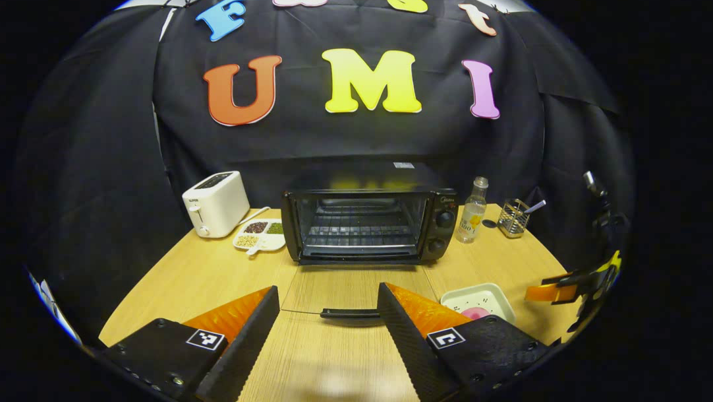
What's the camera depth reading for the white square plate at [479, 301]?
About 30.0 centimeters.
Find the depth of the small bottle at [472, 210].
About 43.9 centimeters.
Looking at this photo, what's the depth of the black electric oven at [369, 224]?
About 49.0 centimeters.
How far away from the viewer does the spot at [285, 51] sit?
About 51.0 centimeters.
